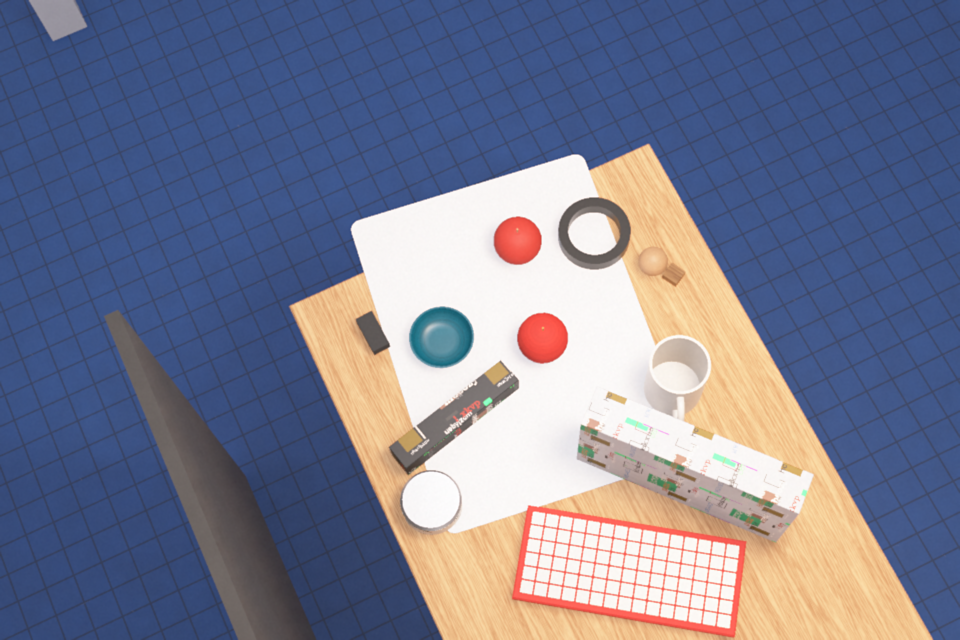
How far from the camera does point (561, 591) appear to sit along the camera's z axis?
2.02 meters

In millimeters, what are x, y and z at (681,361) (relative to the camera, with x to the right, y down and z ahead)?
(285, 59, 2127)

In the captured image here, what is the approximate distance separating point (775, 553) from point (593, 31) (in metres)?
1.44

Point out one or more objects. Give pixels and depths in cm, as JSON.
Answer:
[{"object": "box", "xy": [691, 465], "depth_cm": 189.7}, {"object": "ball", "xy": [653, 261], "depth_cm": 215.0}]

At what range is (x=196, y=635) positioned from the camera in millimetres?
2756

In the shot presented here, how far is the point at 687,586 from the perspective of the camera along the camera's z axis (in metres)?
2.02

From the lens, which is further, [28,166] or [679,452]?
[28,166]

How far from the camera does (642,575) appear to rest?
202.3 cm

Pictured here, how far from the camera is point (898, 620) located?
201.3 centimetres

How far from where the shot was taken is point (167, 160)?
3078mm

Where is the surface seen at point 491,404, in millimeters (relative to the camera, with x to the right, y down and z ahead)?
(16, 118, 2097)

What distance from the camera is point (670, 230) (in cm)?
220.9

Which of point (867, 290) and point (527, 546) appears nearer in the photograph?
point (527, 546)

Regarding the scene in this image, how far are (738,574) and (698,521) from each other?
92mm

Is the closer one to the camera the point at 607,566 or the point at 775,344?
the point at 607,566

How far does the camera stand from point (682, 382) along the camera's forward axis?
2.12m

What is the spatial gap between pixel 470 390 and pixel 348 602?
0.83 m

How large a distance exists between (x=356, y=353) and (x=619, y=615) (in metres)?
0.53
